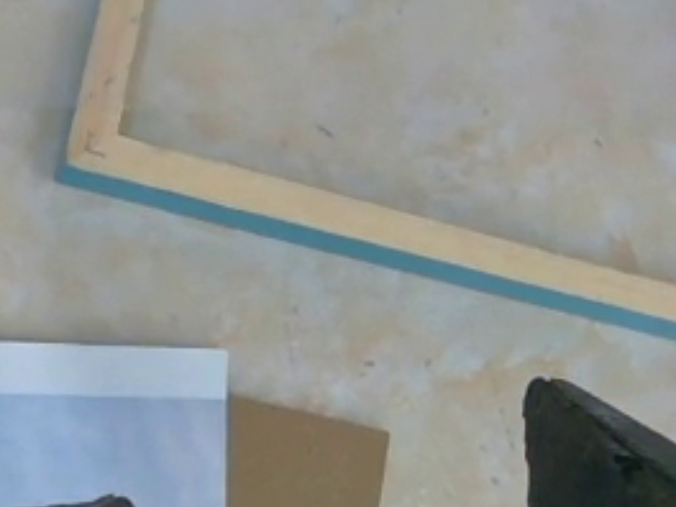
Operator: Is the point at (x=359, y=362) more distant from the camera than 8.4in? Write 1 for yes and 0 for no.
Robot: 1
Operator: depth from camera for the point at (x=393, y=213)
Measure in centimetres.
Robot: Approximately 38.1cm.
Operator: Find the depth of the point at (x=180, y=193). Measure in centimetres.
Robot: It's roughly 35.6cm from the lens.
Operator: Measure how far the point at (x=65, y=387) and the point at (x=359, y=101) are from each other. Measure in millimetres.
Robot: I'd say 151mm.
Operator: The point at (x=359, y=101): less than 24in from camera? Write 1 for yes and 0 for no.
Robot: 1
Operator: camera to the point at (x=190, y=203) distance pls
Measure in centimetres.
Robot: It's about 36.9cm away.
